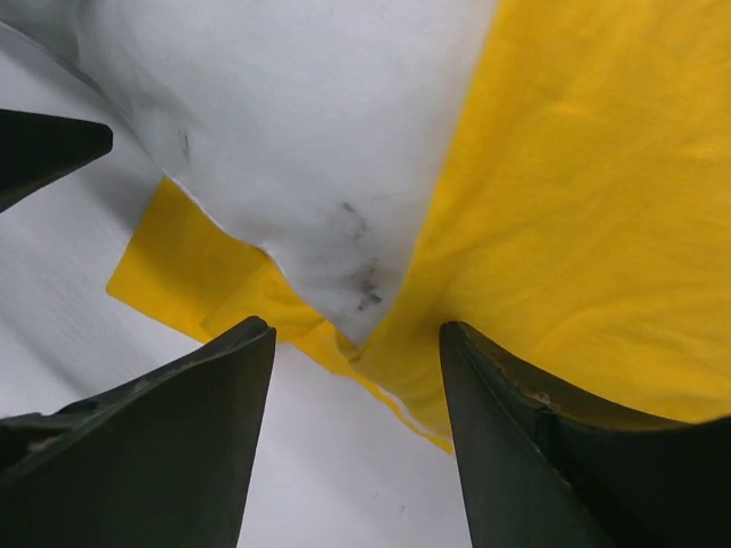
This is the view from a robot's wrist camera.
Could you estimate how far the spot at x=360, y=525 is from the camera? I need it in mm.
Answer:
roughly 298 millimetres
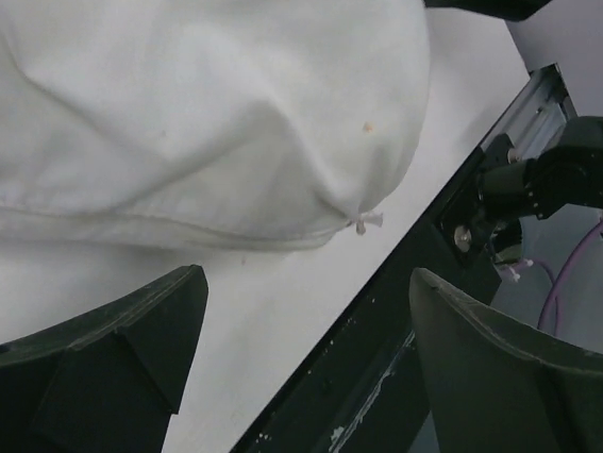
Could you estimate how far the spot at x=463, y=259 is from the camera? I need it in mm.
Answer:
roughly 445 millimetres
